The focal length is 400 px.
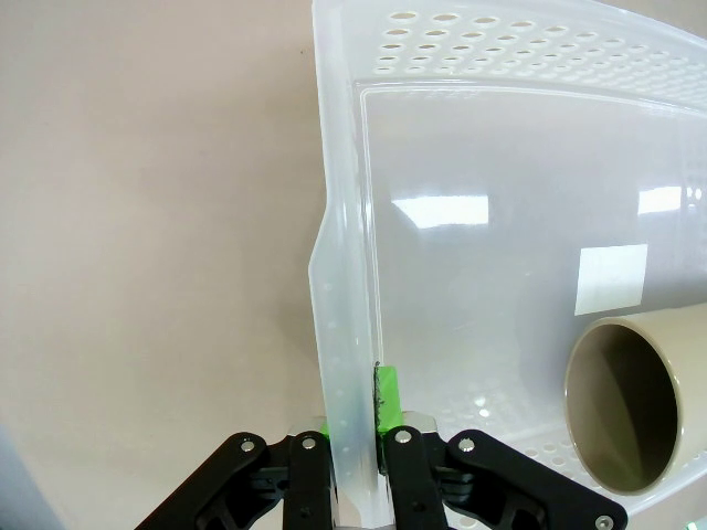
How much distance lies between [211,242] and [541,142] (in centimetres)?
17.1

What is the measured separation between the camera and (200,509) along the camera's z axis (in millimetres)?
74

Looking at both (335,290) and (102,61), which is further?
(102,61)

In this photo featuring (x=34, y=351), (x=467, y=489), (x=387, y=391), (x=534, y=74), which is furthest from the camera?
(x=34, y=351)

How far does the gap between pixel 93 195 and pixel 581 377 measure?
0.979ft

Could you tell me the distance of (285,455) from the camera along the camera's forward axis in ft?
0.327

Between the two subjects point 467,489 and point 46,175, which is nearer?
point 467,489

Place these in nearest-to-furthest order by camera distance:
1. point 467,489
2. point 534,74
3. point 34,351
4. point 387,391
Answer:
1. point 467,489
2. point 387,391
3. point 534,74
4. point 34,351

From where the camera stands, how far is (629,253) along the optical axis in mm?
186

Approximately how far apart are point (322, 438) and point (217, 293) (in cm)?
12.5

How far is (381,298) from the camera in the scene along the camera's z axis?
19.7 centimetres

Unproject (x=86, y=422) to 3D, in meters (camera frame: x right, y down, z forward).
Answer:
(-0.202, 0.115, 0.241)

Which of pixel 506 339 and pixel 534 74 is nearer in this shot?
pixel 534 74

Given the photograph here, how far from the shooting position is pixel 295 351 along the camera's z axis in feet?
0.697

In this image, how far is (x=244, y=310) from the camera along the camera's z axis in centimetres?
20.8

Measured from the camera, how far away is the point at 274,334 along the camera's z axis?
8.28 inches

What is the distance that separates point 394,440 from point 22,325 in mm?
282

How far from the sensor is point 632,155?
169 mm

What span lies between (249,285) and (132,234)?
0.074 metres

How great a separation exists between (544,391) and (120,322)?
0.255 metres

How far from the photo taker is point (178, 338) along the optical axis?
0.704ft

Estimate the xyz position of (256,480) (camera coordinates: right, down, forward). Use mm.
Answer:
(-25, 55, 93)

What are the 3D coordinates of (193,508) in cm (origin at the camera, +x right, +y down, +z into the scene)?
(-3.6, 5.3, 7.4)
